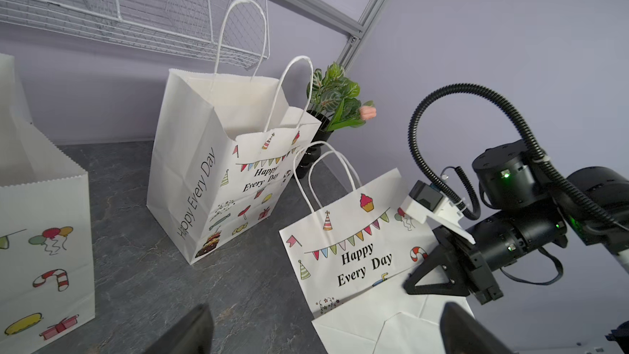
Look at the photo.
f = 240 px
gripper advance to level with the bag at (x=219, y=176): 23.1 centimetres.
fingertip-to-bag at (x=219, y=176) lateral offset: Left by 13.8 centimetres.
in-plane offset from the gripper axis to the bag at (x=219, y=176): Left by 13.8 centimetres, down by 5.5 centimetres.
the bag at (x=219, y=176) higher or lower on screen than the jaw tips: Higher.
